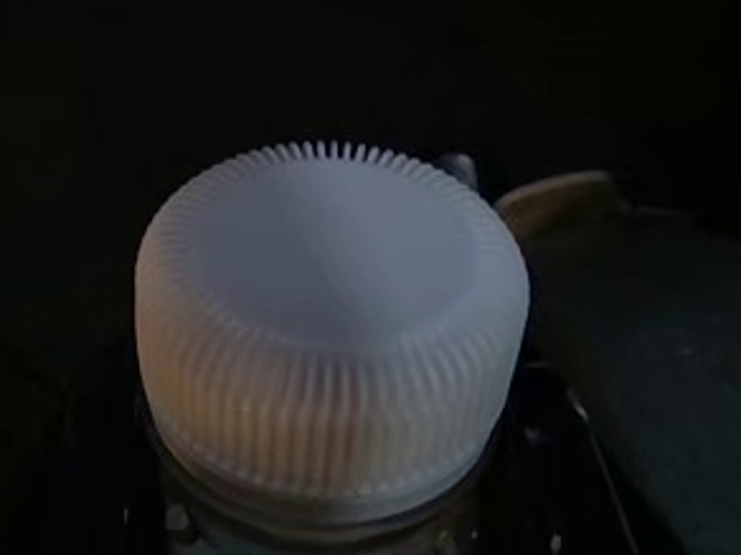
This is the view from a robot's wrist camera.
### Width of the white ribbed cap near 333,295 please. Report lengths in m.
approximately 0.028 m

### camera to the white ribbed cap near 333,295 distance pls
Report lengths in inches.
approximately 2.8 in

